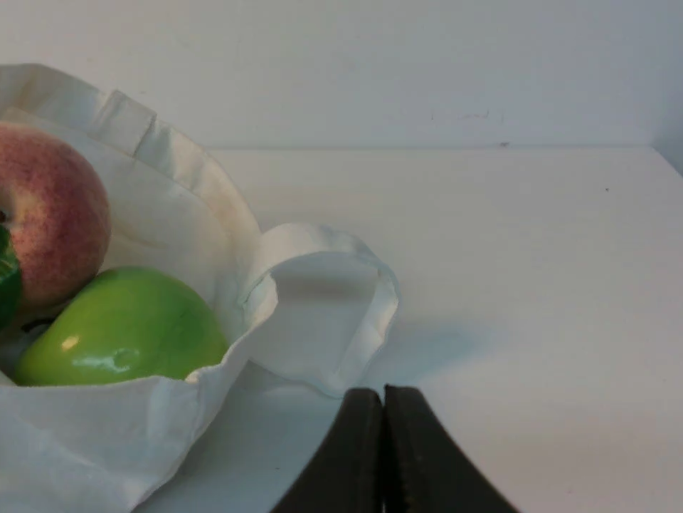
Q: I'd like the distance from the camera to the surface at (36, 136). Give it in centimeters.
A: approx. 26.0 centimeters
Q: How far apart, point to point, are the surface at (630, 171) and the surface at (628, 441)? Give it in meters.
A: approx. 0.312 meters
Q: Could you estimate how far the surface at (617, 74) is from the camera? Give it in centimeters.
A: approx. 56.7 centimeters
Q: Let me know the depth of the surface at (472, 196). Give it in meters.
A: approx. 0.509 meters
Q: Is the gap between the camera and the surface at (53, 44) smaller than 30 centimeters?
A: no
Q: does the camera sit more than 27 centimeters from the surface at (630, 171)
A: yes
